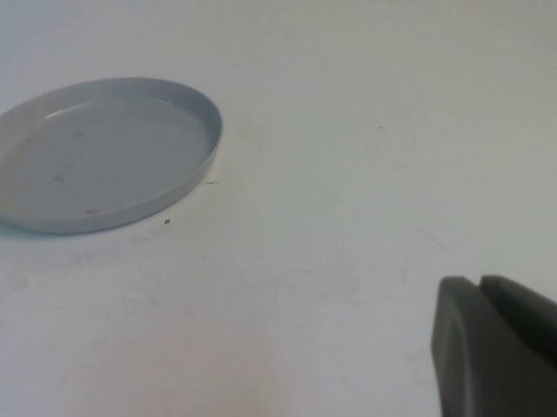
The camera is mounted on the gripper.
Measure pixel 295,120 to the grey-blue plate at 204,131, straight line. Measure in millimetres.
Looks like 74 mm.
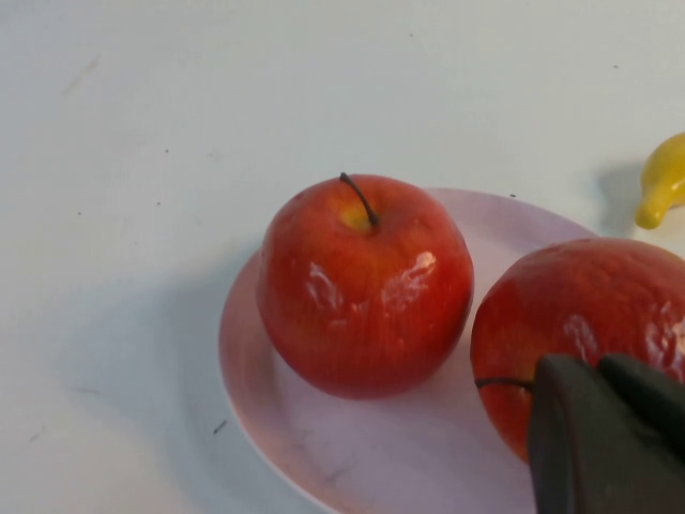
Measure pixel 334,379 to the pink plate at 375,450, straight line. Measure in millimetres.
Looks like 33 mm.
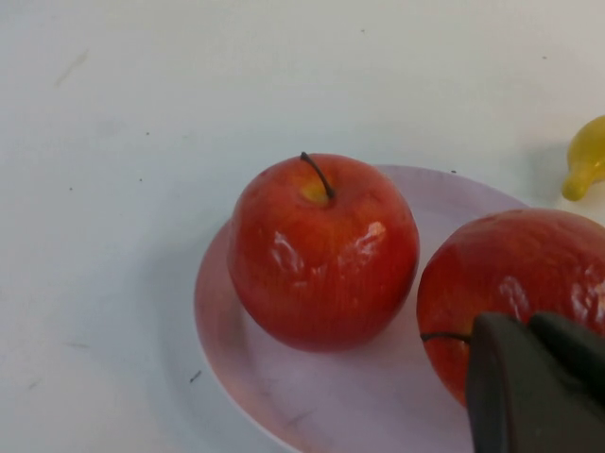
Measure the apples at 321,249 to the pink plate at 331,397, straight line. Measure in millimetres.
Looks like 67 mm.
